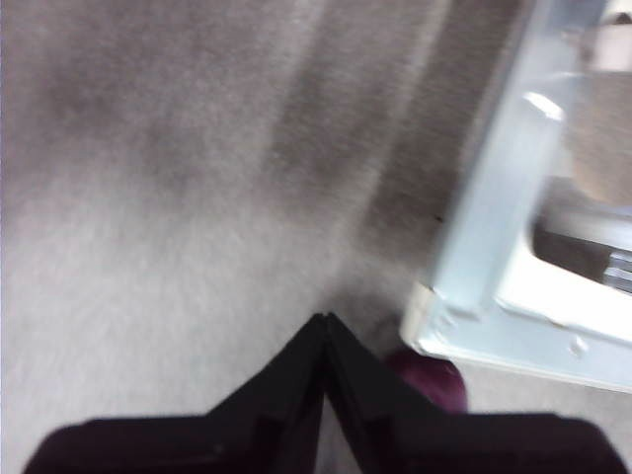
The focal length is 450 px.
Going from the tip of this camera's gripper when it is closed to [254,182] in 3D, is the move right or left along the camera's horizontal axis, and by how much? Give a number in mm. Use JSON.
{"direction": "left", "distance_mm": 26}

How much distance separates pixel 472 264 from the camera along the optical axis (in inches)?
5.57

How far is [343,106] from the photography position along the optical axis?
166mm

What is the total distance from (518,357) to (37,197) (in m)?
0.165

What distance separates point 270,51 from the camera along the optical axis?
15.0 cm

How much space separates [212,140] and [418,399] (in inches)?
4.19

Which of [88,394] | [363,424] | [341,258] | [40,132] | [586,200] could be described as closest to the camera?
[363,424]

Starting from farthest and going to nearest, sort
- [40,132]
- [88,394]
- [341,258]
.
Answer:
[341,258], [88,394], [40,132]

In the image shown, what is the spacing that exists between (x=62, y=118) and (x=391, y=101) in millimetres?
112

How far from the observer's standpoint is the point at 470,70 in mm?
185

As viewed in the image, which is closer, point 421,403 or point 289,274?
point 421,403

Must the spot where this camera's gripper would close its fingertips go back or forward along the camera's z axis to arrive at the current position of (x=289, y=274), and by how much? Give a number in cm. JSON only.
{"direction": "forward", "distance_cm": 5.2}

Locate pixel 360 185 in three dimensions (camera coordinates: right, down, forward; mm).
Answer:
(15, -21, 178)

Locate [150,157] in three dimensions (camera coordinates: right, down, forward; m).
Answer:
(-0.055, -0.026, 0.143)

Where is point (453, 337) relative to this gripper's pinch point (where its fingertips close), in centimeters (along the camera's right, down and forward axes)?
(4.1, 0.2, 2.0)

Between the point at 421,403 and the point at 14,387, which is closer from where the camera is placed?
the point at 421,403

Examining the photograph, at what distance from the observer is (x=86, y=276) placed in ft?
0.474

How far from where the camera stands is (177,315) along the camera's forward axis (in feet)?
0.528

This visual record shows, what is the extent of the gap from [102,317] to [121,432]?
0.349 ft

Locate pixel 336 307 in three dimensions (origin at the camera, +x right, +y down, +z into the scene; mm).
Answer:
(5, 30, 189)

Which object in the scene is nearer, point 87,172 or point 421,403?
point 421,403

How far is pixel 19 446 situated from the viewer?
0.149 meters

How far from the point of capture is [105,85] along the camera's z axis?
0.437 feet

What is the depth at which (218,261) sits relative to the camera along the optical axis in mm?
162

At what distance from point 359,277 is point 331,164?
0.051 metres

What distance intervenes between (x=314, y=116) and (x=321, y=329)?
82 millimetres

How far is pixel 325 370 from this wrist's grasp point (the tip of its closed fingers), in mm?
11
